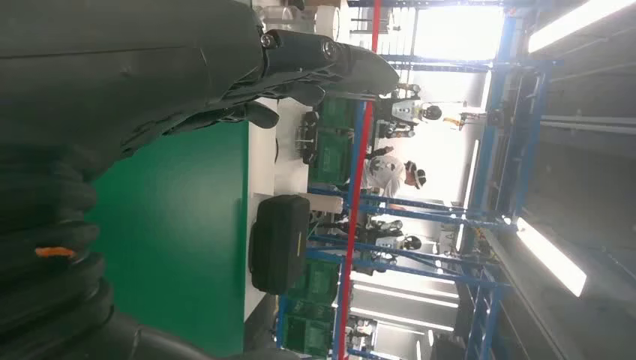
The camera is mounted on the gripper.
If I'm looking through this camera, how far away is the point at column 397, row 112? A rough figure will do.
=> ~13ft.
